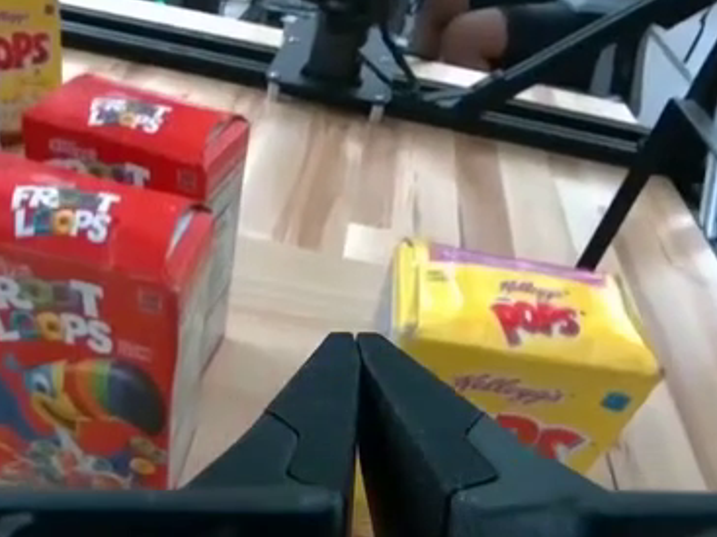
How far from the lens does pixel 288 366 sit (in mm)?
314

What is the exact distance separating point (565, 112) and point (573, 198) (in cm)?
15.1

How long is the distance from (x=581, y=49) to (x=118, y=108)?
1.693 feet

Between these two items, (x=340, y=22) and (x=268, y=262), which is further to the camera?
(x=340, y=22)

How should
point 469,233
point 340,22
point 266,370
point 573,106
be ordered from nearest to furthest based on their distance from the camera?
1. point 266,370
2. point 469,233
3. point 340,22
4. point 573,106

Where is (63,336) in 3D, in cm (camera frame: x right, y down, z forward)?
(-9.1, 2.1, 18.7)

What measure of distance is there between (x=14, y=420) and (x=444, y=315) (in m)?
0.15

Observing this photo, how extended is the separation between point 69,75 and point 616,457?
576 mm

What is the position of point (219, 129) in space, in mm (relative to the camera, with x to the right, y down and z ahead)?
(-53, -53, 238)

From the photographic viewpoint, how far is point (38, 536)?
34 millimetres

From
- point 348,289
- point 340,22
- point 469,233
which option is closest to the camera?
point 348,289

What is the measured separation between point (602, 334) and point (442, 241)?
32.7 centimetres

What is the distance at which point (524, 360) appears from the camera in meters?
0.17

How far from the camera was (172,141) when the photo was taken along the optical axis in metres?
0.23

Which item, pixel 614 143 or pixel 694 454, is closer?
pixel 694 454

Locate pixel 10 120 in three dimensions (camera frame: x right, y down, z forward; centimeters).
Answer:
(-27.4, -11.7, 47.3)

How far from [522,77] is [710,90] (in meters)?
0.17

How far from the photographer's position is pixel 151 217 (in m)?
0.18

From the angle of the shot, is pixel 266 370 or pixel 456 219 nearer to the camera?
pixel 266 370

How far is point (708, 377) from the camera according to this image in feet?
1.47

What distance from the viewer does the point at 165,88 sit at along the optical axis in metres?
0.62

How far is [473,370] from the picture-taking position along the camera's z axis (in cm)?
17.7

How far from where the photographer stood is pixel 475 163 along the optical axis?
62.6 cm
